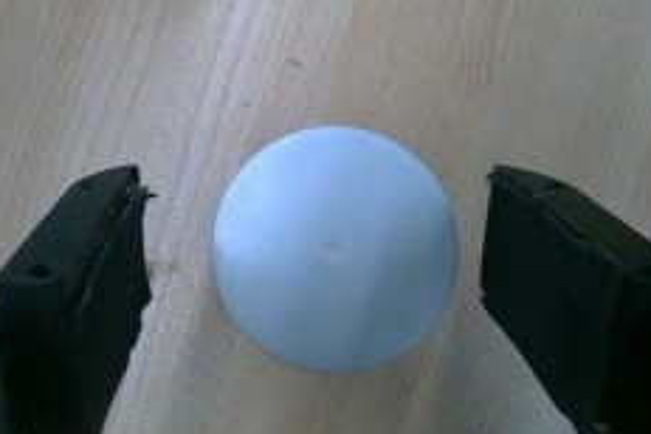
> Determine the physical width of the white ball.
Looks like 3.8 cm.
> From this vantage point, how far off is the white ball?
Somewhere near 9.8 cm.
